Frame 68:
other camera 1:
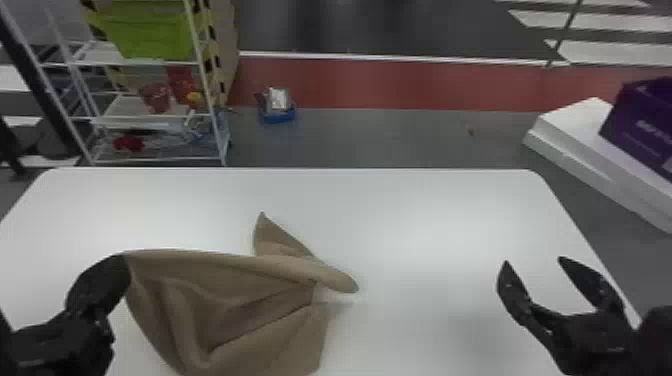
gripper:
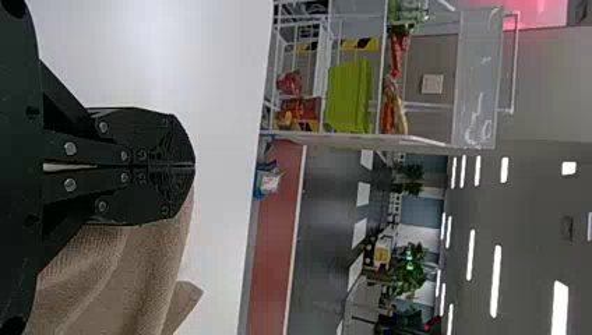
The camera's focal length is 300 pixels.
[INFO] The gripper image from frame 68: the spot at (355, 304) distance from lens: 6.91 metres
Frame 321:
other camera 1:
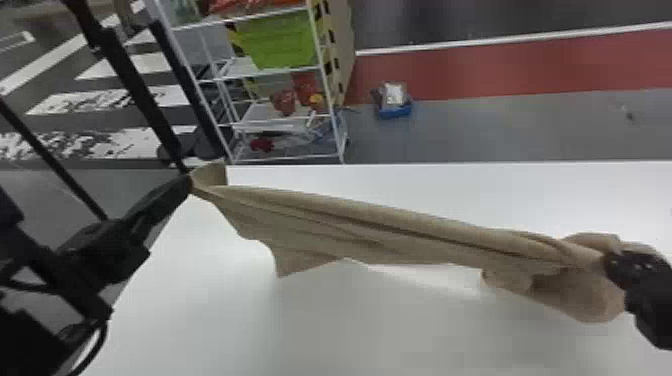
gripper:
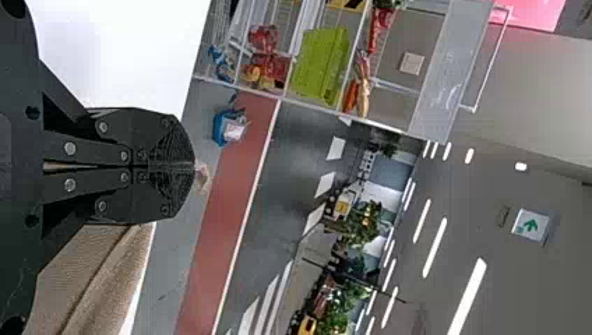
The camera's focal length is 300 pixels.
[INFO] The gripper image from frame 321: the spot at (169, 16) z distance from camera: 0.49 metres
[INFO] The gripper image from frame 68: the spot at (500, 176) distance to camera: 5.76 metres
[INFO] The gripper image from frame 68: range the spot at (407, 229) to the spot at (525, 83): 11.76 metres
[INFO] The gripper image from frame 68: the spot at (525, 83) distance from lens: 1.79 metres
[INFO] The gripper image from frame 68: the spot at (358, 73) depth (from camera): 1.47 metres
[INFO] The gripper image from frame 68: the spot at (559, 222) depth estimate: 3.41 metres
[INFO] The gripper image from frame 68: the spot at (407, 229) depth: 12.63 metres
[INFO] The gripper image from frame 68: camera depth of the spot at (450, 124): 1.93 metres
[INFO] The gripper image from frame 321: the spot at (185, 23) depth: 0.53 metres
